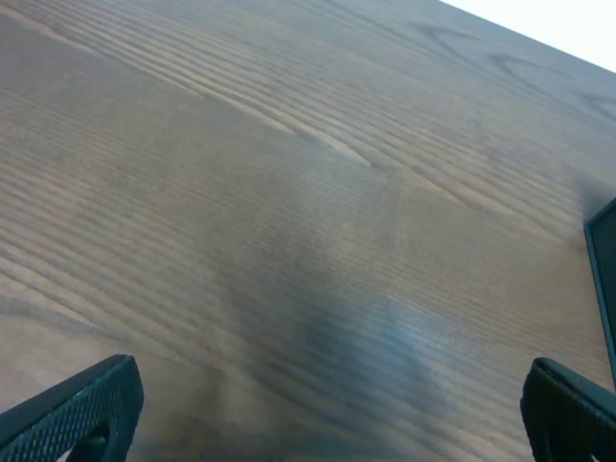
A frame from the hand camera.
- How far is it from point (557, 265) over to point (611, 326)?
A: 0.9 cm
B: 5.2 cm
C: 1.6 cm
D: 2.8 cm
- B
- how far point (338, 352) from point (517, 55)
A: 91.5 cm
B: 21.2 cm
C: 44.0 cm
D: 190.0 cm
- C
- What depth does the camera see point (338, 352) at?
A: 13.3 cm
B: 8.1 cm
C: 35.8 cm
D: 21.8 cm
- D
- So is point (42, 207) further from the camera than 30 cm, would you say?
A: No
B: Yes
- A
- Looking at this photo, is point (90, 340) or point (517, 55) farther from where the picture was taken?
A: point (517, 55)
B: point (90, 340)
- A
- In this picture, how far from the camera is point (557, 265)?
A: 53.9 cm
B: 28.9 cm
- B
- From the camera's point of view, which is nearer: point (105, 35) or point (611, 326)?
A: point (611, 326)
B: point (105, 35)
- A
